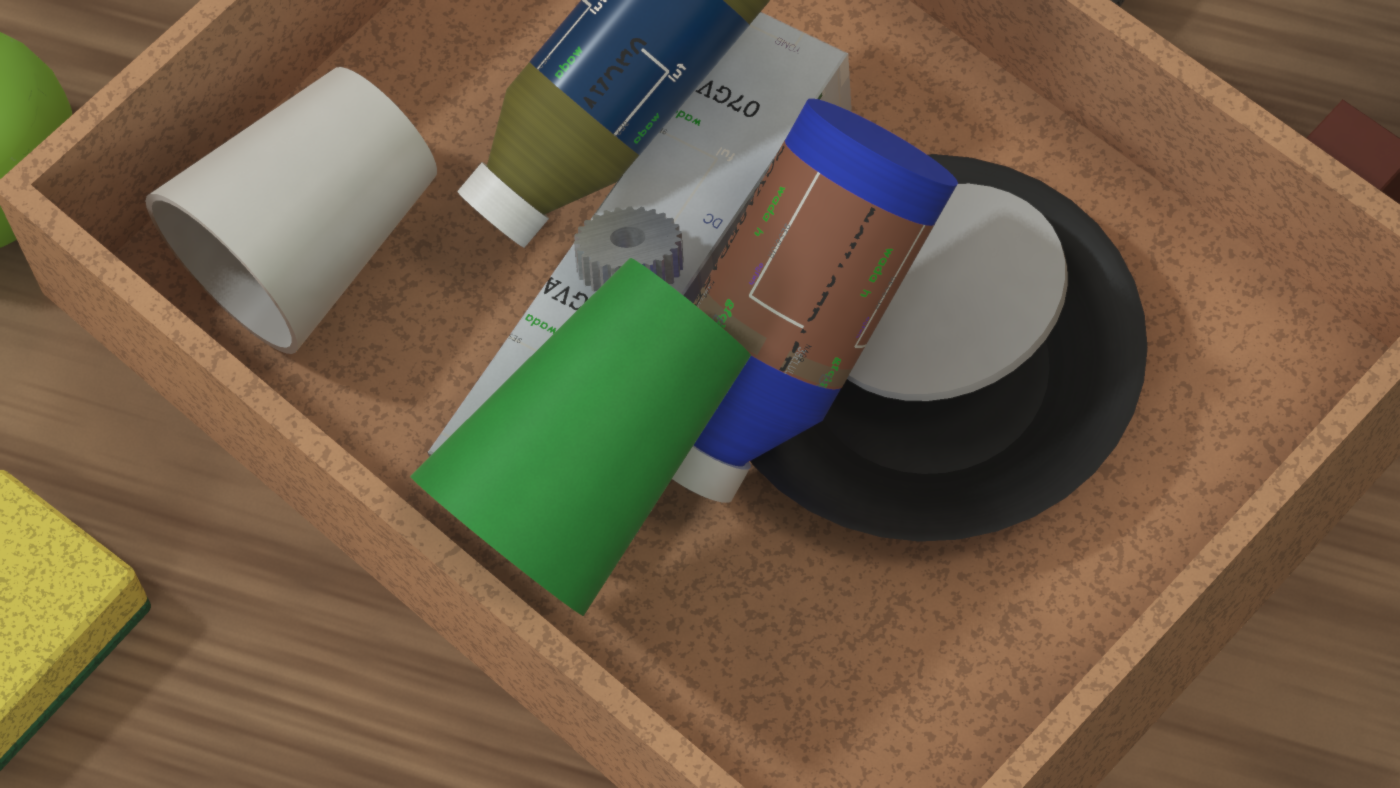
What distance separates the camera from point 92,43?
132.8 centimetres

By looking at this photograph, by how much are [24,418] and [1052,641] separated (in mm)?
367

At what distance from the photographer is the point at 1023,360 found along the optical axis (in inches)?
47.23

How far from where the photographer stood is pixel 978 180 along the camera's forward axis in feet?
4.106

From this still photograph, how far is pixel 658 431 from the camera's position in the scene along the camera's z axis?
3.677 feet

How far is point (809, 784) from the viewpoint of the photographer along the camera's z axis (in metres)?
1.174

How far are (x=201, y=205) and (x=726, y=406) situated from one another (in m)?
0.191

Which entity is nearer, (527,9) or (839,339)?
(839,339)

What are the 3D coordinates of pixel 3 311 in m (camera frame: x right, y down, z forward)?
(-0.248, -0.029, 1.279)

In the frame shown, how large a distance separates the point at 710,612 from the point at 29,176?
0.895ft

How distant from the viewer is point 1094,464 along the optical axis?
47.12 inches

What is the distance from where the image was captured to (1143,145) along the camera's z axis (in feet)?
4.121

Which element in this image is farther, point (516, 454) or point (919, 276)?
point (919, 276)

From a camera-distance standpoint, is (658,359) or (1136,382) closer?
(658,359)

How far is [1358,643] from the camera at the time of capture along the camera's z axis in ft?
3.893

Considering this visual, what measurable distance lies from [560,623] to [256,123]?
7.96 inches

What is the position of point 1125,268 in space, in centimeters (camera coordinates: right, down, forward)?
(14.5, -4.3, 122.9)
